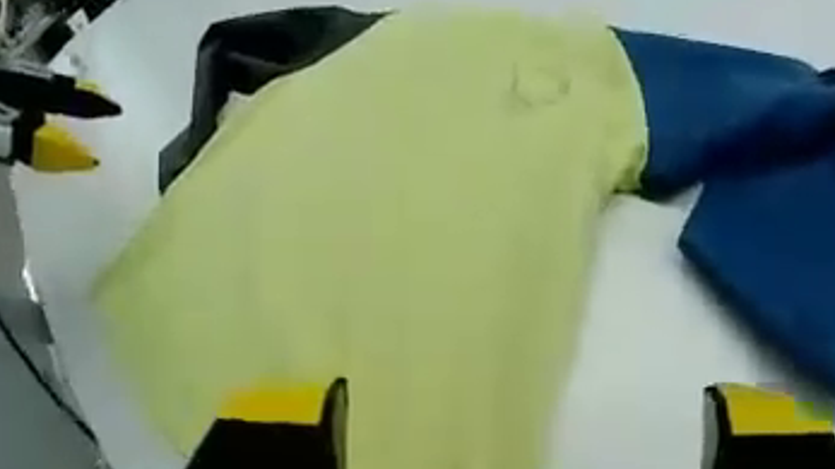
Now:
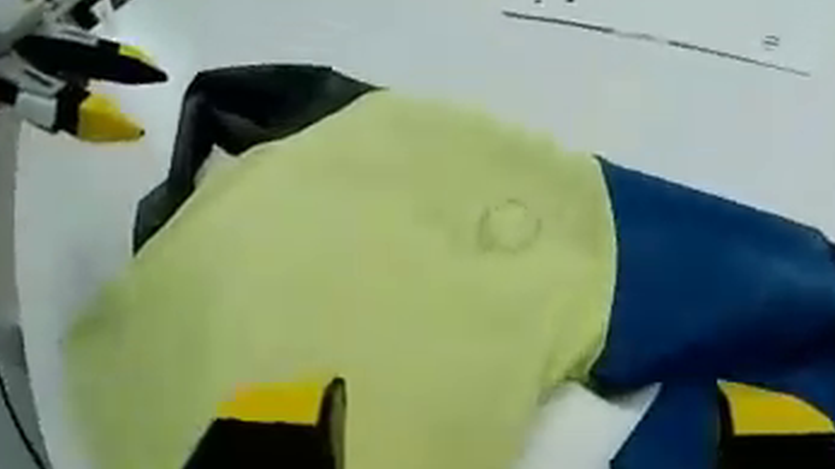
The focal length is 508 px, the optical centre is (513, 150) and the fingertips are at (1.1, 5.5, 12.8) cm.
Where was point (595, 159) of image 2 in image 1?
[608, 29]
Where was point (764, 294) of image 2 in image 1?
[774, 103]
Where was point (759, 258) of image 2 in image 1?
[763, 81]
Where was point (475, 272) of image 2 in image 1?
[512, 129]
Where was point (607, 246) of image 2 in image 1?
[632, 88]
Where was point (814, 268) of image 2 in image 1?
[812, 84]
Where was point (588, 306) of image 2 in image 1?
[625, 133]
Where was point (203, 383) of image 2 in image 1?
[249, 286]
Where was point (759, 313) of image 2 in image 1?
[774, 118]
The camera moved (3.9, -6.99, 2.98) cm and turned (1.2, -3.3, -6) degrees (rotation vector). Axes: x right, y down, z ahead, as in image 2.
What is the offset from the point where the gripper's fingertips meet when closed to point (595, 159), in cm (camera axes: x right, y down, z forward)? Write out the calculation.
In image 1: (608, 29)
Lens distortion: small
Without the rotation = (608, 29) rotated by (-1.2, 3.3, 6) degrees = (650, 51)
Parallax in y = 51 - 159 = -108 px
Pixels from centre = 51 - 150 = -99 px
Depth = (focal length * move down - pixels from centre * move ahead) / parallax = (508 * (-6.99) - (-99) * 2.98) / (-108) = (-3550.92 - (-295.02)) / (-108) = -3255.9 / (-108) = 30.1 cm
Right of the camera = (x - centre x) * depth / focal length = (595 - 513) * 30.1 / 508 = 4.9 cm
Down from the camera = (y - centre y) * depth / focal length = (159 - 150) * 30.1 / 508 = 0.5 cm
From the fingertips = (right, down, depth) - fingertips = (4.9, 0.5, 30.1) - (1.1, 5.5, 12.8) = (3.8, -5.0, 17.3) cm
Between the fingers? no
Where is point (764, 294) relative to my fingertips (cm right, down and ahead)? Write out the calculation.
In image 1: (774, 103)
Lens distortion: too large to triangulate
Depth: about 20.3 cm
Right of the camera: about 11.3 cm
Down from the camera: about 6.5 cm
From the fingertips = (right, down, depth) - fingertips = (11.3, 6.5, 20.3) - (1.1, 5.5, 12.8) = (10.2, 1.0, 7.5) cm
Between the fingers? no
